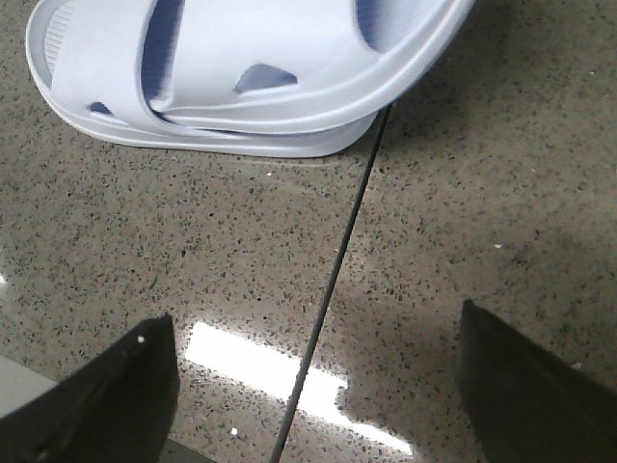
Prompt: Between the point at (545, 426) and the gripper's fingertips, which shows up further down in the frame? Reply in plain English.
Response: The point at (545, 426) is further down in the frame.

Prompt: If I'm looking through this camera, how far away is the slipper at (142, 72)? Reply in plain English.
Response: Maybe 26.1cm.

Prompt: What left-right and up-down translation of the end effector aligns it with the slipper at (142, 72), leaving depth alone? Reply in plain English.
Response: You'd go 9.4cm left and 5.5cm up.

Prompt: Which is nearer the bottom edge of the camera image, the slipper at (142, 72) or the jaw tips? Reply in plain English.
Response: The jaw tips are nearer the bottom of the camera image than the slipper at (142, 72).

